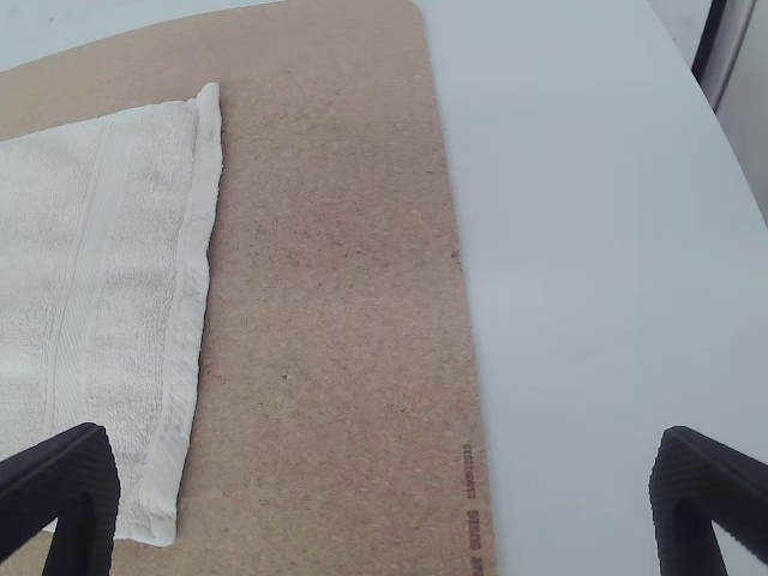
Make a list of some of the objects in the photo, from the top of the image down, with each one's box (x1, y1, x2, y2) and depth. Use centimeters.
brown fiberboard sheet: [0, 0, 494, 576]; 28.4 cm
white towel: [0, 84, 222, 546]; 34.4 cm

